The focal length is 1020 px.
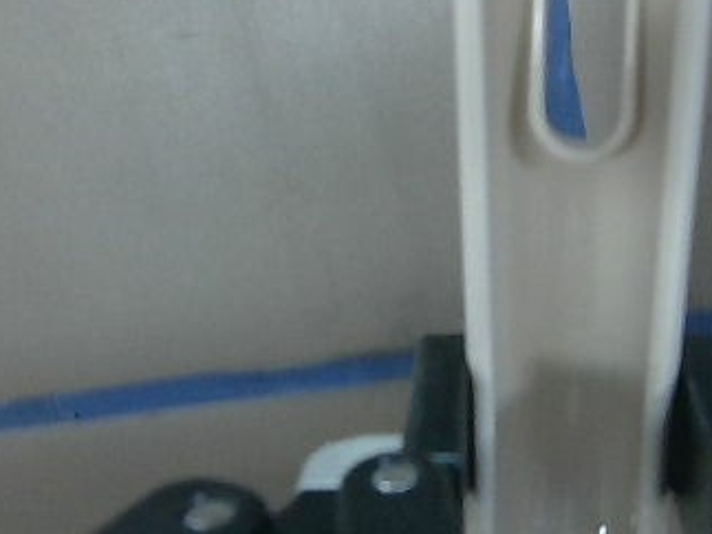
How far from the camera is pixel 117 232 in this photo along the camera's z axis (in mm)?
313

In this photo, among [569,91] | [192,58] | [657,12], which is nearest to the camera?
[657,12]

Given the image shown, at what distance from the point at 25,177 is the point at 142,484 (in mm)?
99

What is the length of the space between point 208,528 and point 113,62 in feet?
0.728

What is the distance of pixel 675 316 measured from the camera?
139 mm

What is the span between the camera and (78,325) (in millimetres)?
322

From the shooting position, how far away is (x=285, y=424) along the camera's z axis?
31.3 cm

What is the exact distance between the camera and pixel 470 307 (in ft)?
0.476

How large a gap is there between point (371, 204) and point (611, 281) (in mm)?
150

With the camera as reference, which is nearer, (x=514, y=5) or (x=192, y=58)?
(x=514, y=5)

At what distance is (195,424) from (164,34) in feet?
0.380

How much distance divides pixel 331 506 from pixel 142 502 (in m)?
0.020

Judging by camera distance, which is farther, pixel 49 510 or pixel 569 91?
pixel 49 510

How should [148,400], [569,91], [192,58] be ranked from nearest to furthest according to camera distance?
[569,91] < [192,58] < [148,400]

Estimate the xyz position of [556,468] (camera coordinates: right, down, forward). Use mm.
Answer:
(32, 32, 162)

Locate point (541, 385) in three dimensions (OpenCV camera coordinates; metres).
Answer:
(0.028, 0.018, 0.156)

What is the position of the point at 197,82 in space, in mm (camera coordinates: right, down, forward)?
(-45, -53, 296)

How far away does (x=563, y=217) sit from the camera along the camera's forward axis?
0.482 ft

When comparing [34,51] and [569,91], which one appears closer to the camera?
[569,91]

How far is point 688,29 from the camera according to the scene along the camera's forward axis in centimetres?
12.5

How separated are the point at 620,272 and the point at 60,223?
212 mm

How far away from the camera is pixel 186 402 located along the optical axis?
0.319 meters

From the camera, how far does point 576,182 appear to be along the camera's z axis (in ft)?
0.474
